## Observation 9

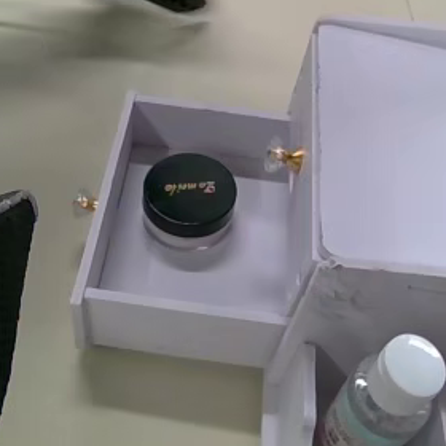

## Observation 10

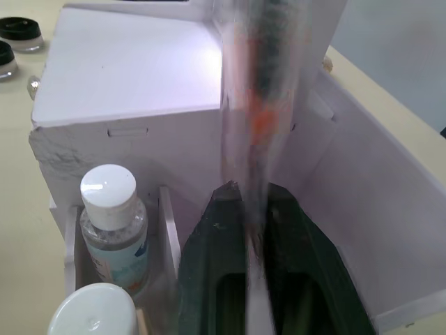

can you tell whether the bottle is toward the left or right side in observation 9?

right

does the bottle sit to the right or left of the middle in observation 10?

left

